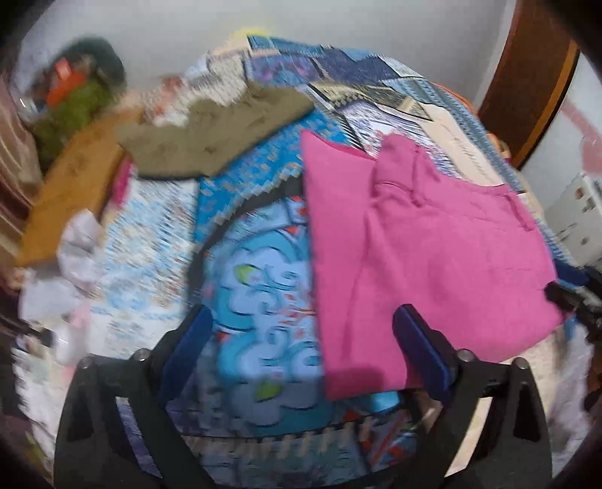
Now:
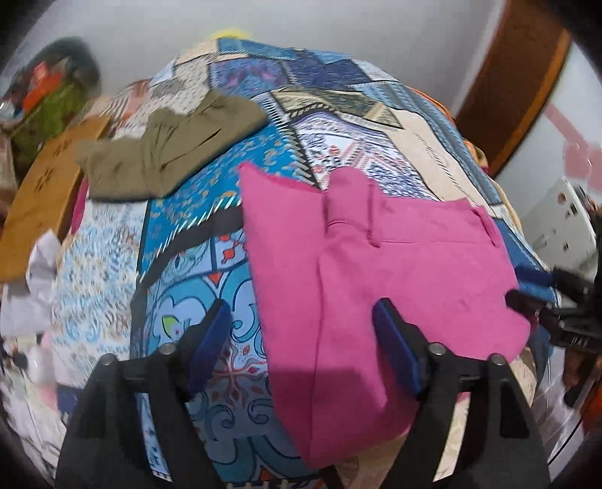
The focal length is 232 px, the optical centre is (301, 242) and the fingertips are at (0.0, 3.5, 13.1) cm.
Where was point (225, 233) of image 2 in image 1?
[295, 195]
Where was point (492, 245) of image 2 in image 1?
[524, 228]
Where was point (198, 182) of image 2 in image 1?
[253, 159]
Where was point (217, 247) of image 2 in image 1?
[290, 205]
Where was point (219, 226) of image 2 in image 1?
[288, 190]
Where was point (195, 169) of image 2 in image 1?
[243, 151]
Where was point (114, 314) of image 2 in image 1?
[163, 282]
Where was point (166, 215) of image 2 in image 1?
[219, 189]
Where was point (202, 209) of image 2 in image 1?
[264, 178]
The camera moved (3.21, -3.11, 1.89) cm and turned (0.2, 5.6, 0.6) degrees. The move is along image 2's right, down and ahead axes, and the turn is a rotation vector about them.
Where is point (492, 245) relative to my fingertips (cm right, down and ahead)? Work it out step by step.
Match in image 1: (524, 228)
Lens distortion: too large to triangulate
Estimated depth ≈ 15.8 cm
Right of the camera ≈ 17.5 cm
Down from the camera ≈ 0.3 cm
From the fingertips = (right, down, depth) - fingertips = (17.5, 0.3, 15.8) - (0.0, 3.5, 13.1) = (17.5, -3.2, 2.7) cm
Is that point where the fingertips would close? no
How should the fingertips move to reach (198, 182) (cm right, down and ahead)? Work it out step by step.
Match in image 1: (253, 159)
Lens distortion: too large to triangulate
Estimated depth ≈ 23.8 cm
Right of the camera ≈ -11.7 cm
Down from the camera ≈ -6.7 cm
From the fingertips = (right, down, depth) - fingertips = (-11.7, -6.7, 23.8) - (0.0, 3.5, 13.1) = (-11.7, -10.2, 10.7) cm
Is that point where the fingertips would close? no
